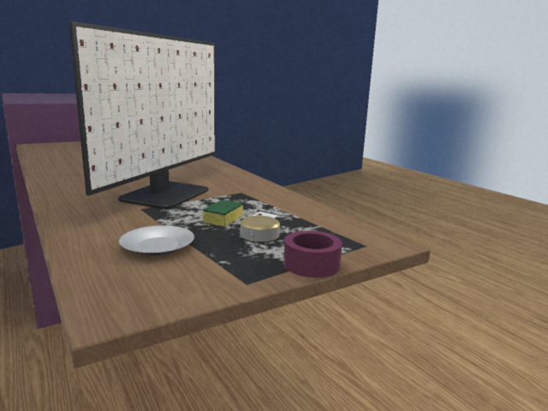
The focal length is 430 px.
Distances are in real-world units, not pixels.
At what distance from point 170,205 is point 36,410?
115.4cm

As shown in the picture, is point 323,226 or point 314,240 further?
point 323,226

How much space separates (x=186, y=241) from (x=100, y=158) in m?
0.288

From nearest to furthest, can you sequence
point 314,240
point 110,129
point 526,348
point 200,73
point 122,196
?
1. point 314,240
2. point 110,129
3. point 122,196
4. point 200,73
5. point 526,348

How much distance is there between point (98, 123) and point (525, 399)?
1941 millimetres

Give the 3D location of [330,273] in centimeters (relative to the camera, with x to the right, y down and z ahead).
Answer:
(9.9, 12.1, 75.5)

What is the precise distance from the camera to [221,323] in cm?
64.9

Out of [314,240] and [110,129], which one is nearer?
[314,240]

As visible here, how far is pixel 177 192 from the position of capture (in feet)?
3.929

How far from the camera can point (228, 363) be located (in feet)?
6.338

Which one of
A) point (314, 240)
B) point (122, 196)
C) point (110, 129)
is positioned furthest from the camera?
point (122, 196)

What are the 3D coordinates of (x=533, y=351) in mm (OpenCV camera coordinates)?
(1282, 720, 2100)

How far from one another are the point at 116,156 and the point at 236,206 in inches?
11.88

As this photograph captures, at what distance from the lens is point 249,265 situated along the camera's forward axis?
78.4 centimetres

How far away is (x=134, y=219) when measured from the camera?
1.000 metres

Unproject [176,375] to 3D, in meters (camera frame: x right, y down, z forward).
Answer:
(-0.421, 0.736, 1.844)

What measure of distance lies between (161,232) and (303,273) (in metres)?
0.332

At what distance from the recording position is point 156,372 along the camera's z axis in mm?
1860

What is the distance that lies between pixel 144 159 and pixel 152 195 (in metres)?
0.117

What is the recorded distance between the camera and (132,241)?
84.8 cm

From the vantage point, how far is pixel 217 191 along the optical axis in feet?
4.130

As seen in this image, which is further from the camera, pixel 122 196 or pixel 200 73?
pixel 200 73

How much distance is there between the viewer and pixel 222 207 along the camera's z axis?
100.0 cm
